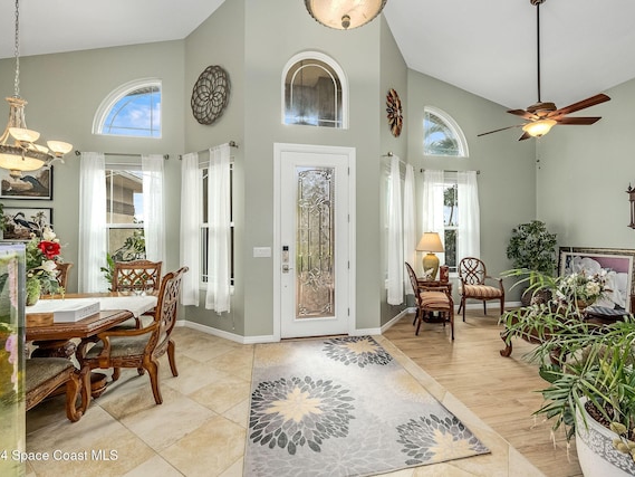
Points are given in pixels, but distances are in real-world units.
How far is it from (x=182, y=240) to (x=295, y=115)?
90.9 inches

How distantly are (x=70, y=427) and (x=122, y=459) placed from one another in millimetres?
642

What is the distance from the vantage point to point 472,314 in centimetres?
516

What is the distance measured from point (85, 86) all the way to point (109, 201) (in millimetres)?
1658

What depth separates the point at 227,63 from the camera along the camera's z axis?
3.99 meters

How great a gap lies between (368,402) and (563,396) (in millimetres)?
1412

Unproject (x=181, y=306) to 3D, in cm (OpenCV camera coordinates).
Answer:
(-201, 101, 461)

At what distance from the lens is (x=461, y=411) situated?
2.35 meters

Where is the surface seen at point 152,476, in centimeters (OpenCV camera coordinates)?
(-92, 132, 174)

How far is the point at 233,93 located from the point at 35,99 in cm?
284

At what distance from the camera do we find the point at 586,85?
15.1 feet

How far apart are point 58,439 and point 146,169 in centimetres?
336

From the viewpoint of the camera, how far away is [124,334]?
2.31 metres

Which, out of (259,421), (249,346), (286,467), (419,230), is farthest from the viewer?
(419,230)

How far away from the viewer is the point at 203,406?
246 centimetres

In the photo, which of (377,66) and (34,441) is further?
(377,66)

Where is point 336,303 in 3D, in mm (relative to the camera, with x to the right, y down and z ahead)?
(249, 838, 3995)

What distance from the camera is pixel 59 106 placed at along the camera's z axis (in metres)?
4.37

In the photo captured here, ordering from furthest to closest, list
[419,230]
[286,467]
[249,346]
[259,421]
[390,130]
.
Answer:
[419,230]
[390,130]
[249,346]
[259,421]
[286,467]

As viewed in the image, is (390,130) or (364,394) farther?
(390,130)

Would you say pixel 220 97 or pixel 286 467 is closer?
pixel 286 467

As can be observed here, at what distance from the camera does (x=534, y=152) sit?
5.65 metres

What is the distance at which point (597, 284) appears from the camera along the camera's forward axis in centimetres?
290
